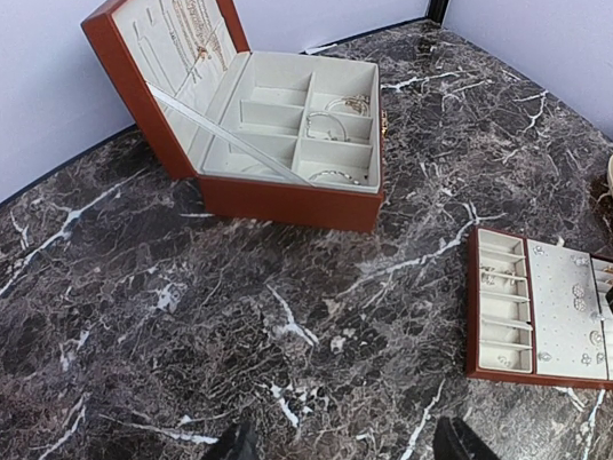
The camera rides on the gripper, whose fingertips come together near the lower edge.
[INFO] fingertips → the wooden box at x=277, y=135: 36 centimeters.
